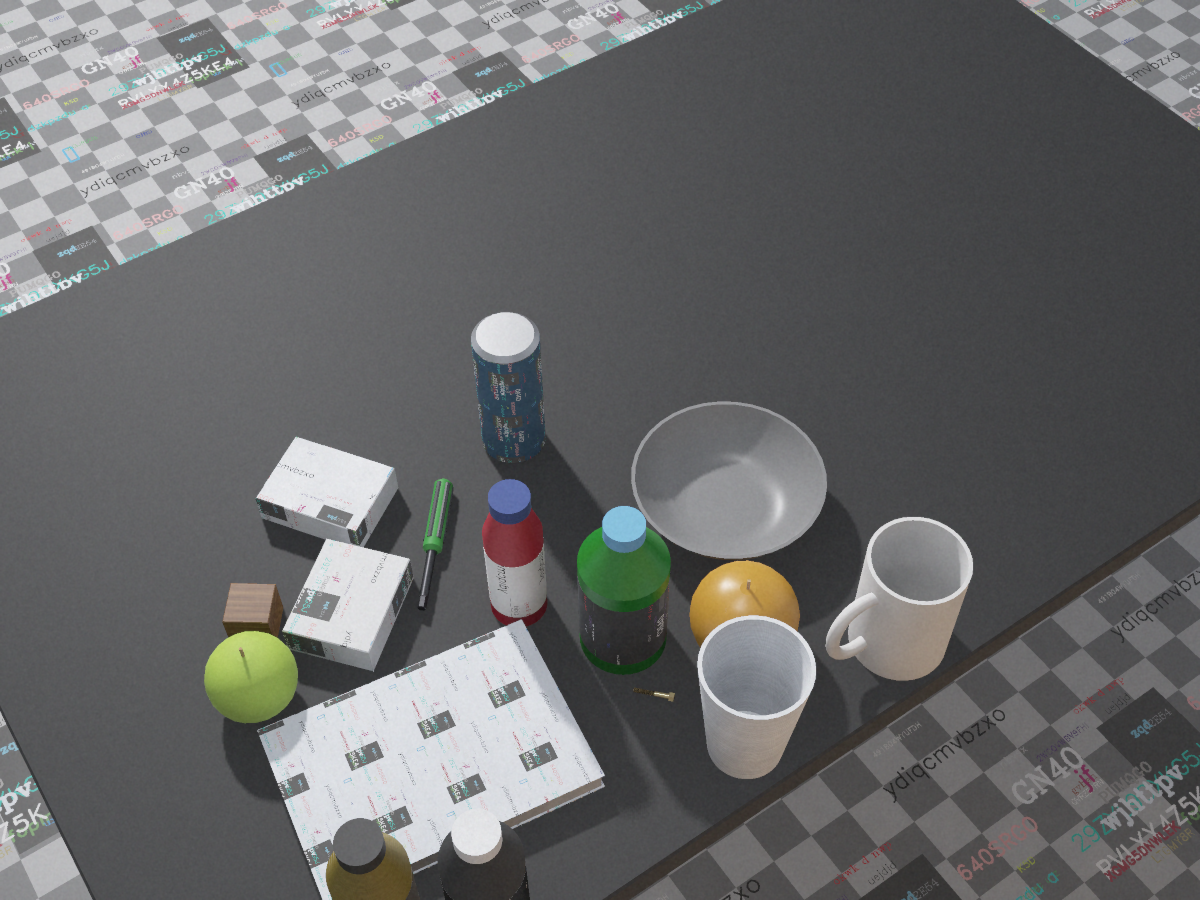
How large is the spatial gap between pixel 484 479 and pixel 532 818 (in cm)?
30.1

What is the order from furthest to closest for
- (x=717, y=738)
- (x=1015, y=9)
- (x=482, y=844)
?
(x=1015, y=9) > (x=717, y=738) > (x=482, y=844)

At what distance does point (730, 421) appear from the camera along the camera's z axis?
123.9 cm

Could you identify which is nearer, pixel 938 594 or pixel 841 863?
pixel 938 594

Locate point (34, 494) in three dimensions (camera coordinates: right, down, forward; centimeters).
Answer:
(-46.3, 3.6, 123.3)

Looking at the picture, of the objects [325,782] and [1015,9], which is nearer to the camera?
[325,782]

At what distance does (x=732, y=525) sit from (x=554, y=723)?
0.753 ft

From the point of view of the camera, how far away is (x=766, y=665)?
1.058 metres

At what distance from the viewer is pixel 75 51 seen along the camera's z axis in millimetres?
2586

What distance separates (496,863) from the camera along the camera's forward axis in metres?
0.918

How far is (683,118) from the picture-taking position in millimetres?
1512

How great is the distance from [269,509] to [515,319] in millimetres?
250

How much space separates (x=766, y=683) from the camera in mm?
1072

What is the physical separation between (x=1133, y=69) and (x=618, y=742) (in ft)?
6.222

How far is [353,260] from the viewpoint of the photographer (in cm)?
139.3

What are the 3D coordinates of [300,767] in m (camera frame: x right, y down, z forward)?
(-0.211, 0.224, 1.063)

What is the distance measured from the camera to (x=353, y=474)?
3.961 feet
